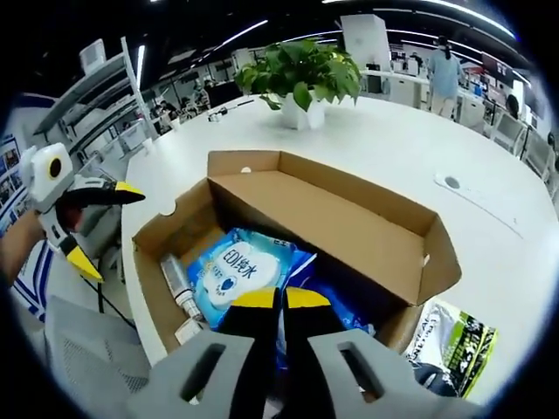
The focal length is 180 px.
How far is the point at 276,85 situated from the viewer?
0.421 meters

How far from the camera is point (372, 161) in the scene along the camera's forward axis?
1.166 ft

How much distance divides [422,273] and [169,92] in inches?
276.89

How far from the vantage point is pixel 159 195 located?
44.6 centimetres

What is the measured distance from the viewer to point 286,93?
44.8 centimetres

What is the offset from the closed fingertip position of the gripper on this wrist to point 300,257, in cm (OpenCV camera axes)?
(0.5, -1.5, 1.2)

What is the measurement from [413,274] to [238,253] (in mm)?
161

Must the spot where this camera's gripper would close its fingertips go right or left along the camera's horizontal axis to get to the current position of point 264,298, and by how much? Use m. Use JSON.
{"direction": "left", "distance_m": 0.020}

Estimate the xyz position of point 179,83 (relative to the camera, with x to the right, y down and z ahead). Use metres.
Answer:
(-3.419, -4.178, 4.514)

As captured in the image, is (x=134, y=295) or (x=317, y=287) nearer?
(x=317, y=287)

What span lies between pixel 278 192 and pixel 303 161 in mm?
103

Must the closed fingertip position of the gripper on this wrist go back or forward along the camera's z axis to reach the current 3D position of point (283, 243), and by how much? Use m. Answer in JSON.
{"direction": "forward", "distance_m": 0.029}

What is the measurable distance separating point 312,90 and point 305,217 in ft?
1.264

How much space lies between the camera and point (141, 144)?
1.505m

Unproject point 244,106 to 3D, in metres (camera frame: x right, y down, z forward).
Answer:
(-0.230, -0.653, 1.057)

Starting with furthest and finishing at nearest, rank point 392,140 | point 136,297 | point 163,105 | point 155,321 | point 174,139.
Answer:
point 163,105, point 174,139, point 392,140, point 136,297, point 155,321

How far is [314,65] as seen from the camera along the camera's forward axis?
1.215ft

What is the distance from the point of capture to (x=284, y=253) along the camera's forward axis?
0.150m

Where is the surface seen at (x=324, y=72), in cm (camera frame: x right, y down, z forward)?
(11.6, -35.0, 38.0)

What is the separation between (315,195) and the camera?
0.264 m

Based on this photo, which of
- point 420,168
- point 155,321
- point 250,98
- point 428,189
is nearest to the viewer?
point 155,321

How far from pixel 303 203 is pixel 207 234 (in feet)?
0.565

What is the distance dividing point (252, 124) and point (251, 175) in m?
0.490

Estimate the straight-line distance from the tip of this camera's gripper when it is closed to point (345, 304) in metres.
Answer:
0.054

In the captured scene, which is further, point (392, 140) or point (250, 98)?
point (250, 98)

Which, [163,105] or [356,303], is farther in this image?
[163,105]

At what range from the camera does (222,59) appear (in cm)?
466.7
